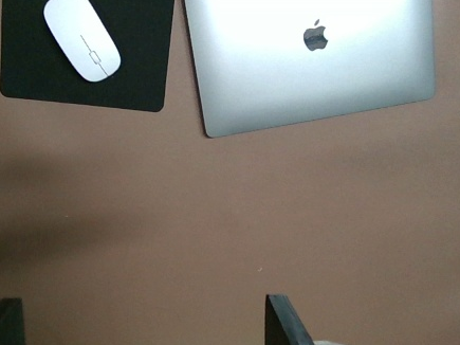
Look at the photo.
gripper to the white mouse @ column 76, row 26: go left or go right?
left
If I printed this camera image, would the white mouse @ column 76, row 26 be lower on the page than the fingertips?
no
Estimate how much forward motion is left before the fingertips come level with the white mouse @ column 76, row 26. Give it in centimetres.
about 33 centimetres
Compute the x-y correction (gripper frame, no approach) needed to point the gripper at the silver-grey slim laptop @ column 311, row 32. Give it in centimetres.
right: 18 centimetres and up: 18 centimetres
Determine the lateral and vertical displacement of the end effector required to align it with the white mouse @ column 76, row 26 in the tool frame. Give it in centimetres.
left: 10 centimetres and up: 18 centimetres
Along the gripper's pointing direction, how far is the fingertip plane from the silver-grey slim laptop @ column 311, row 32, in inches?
about 14 inches
